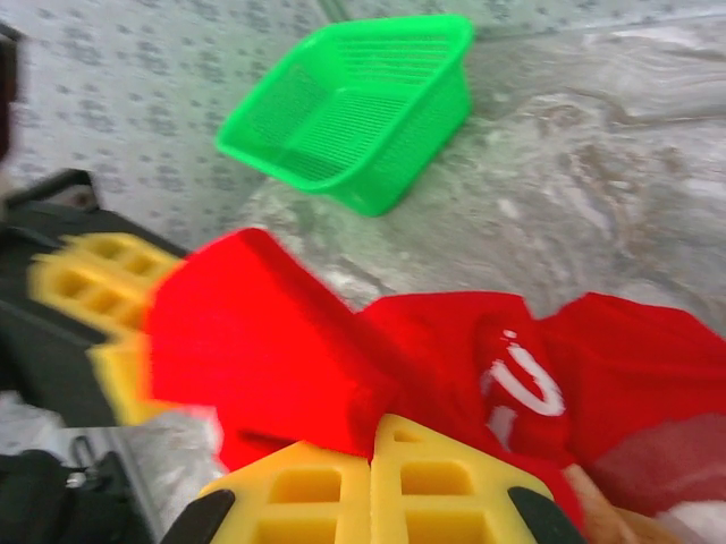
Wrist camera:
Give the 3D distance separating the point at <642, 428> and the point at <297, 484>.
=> About 258 mm.
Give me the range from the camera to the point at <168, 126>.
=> Looks like 675 mm.
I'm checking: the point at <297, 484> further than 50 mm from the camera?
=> yep
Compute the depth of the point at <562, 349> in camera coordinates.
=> 298 mm.
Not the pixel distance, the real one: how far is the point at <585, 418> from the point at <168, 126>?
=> Straight line: 673 mm.
